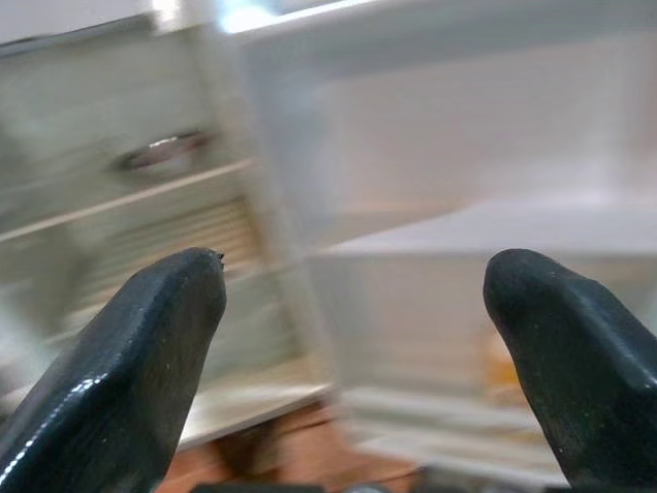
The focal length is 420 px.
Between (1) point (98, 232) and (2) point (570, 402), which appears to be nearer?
(2) point (570, 402)

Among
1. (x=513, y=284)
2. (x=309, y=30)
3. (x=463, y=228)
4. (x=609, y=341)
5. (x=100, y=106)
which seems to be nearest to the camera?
(x=609, y=341)

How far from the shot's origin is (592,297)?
7.2 centimetres

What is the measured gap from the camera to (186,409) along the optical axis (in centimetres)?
8.3

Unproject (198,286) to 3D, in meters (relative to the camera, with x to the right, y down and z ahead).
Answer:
(-0.026, 0.008, 0.084)

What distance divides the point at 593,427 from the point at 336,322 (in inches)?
16.25

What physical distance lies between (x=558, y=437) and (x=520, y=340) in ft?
0.066

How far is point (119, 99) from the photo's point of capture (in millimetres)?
814

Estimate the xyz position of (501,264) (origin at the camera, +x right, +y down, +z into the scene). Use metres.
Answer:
(0.040, 0.004, 0.097)

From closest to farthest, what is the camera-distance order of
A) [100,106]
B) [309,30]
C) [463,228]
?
[309,30]
[463,228]
[100,106]

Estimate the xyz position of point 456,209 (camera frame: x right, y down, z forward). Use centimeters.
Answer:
(12.5, -3.6, 41.3)

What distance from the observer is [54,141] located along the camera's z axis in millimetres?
825

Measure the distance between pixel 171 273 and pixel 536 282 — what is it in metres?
0.070

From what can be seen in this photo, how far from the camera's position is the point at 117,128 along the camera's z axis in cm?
82.4

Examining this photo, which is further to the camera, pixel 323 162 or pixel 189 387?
pixel 323 162

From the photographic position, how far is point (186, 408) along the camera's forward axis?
8.3 cm

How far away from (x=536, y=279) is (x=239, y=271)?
2.065 feet

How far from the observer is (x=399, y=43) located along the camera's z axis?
0.320 metres

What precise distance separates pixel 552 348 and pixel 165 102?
87.3 cm

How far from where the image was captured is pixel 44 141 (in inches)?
32.43

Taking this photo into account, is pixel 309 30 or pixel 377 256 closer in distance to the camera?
pixel 309 30

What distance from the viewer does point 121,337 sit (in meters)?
0.062

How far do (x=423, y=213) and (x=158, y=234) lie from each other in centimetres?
58.6
